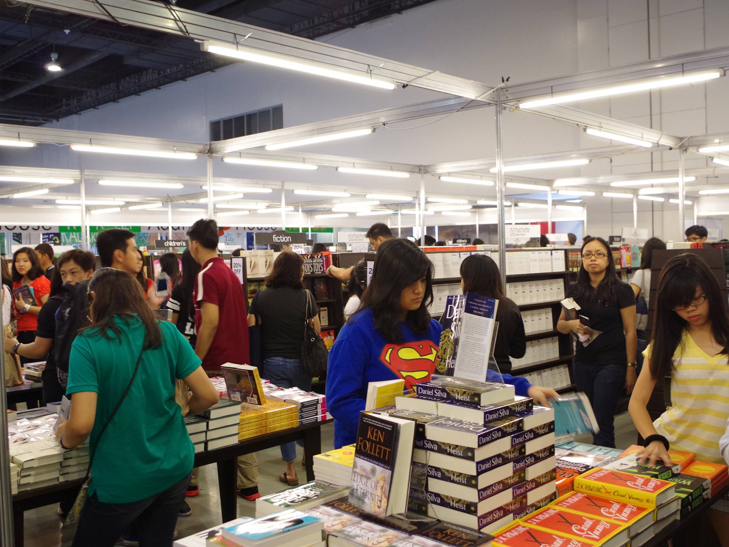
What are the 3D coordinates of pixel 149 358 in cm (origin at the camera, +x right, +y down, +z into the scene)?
(-84, 33, 243)

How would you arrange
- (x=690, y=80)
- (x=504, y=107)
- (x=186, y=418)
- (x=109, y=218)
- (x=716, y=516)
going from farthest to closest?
(x=109, y=218) > (x=504, y=107) > (x=690, y=80) > (x=186, y=418) > (x=716, y=516)

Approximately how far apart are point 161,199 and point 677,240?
12700 millimetres

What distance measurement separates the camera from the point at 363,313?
2366 millimetres

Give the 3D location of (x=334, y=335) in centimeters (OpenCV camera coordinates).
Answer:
(-33, 68, 684)

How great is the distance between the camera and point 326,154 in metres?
18.7

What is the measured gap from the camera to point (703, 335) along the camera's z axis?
100 inches

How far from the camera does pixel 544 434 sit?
1.93 meters

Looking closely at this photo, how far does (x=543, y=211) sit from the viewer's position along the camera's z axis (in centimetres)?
1787

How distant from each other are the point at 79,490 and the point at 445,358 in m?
1.88

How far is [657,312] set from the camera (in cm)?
261

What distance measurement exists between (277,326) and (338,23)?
559 inches

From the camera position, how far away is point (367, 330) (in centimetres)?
232

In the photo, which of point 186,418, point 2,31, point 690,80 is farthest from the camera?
point 2,31

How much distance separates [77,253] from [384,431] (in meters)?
3.29

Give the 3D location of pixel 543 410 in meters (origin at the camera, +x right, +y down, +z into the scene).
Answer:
(0.56, 0.43, 1.94)

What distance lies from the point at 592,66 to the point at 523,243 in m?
4.55

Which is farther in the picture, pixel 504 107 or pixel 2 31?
pixel 2 31

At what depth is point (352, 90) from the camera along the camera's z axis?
17747 millimetres

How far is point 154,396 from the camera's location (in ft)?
7.98

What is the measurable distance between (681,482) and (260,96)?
1867 cm

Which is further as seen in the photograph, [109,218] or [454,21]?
[109,218]

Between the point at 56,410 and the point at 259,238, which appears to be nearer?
the point at 56,410
